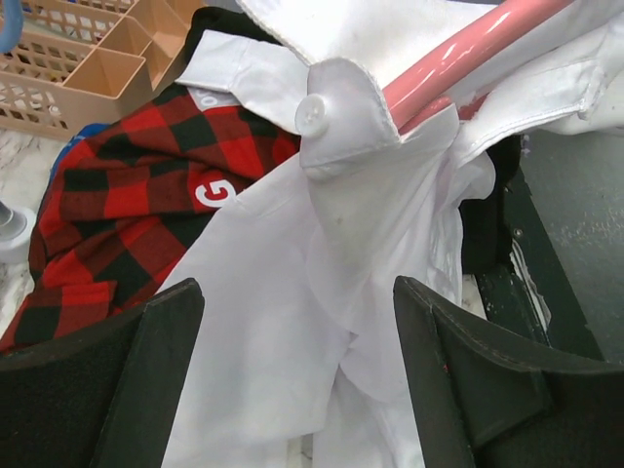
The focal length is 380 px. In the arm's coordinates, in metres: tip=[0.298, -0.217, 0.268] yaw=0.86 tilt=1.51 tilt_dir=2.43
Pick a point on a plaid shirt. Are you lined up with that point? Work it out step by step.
Plaid shirt: at (127, 205)
Going straight down, the gripper lands at: (278, 411)
Offset right in the image ≈ -0.135 m
Offset up in the image ≈ 0.136 m
Image right, in the arm's axes = (cos(yaw), sin(yaw)) = (cos(0.86), sin(0.86)) = (0.652, 0.758)
Image up, in the arm's axes = (-sin(yaw), cos(yaw)) = (-0.758, 0.652)
Move = offset right * image right + offset up * image up = -0.135 * (0.652, 0.758) + 0.136 * (-0.758, 0.652) = (-0.191, -0.014) m
Goal = tip + move = (0.298, -0.217) + (-0.191, -0.014) = (0.107, -0.231) m
Distance to move = sqrt((-0.191)^2 + (-0.014)^2) = 0.192 m
Lined up (within 0.02 m)? 0.192 >= 0.02, so no
